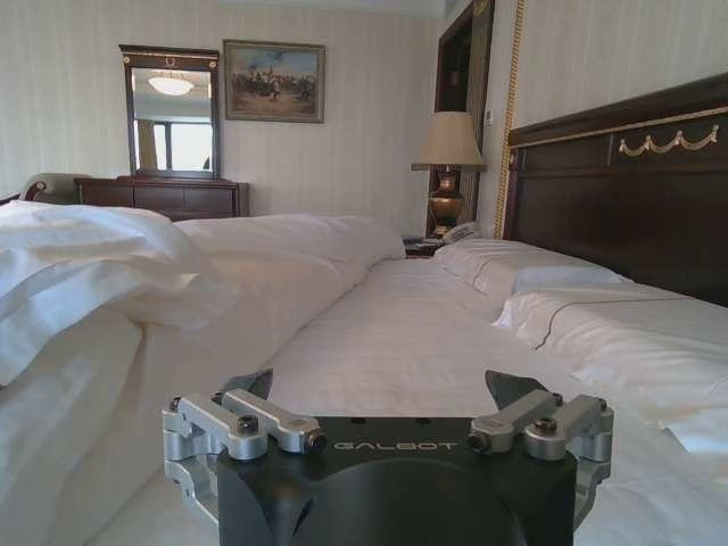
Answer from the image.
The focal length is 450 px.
**Question:** Is pixel (333, 213) at a shallower depth than pixel (512, 99)? (Y/N)
**Answer:** N.

**Question:** Say the depth of pixel (365, 203). Use centimeters.
**Answer:** 379

**Question:** Let me know the depth of pixel (554, 159). Use centimeters.
**Answer:** 174

**Question:** From the camera, how far is pixel (233, 182)? Use centimeters.
**Answer:** 331

**Question:** What's the depth of pixel (245, 146) in this frame? Use centimeters.
**Answer:** 361

**Question:** what's the real distance pixel (245, 146) to pixel (233, 182)
Use centimeters.
**Answer:** 47

